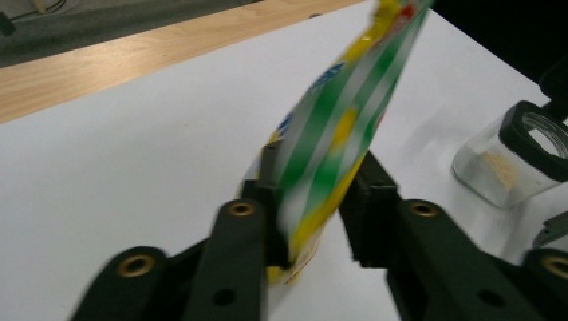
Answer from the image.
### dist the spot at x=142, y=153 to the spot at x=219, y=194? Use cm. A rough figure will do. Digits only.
7

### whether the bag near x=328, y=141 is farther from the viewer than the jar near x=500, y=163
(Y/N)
N

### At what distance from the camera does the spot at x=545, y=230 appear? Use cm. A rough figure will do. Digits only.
23

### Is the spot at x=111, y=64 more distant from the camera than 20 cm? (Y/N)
Y

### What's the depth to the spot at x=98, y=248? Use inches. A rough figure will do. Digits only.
8

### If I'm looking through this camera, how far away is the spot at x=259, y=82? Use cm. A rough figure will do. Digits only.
33

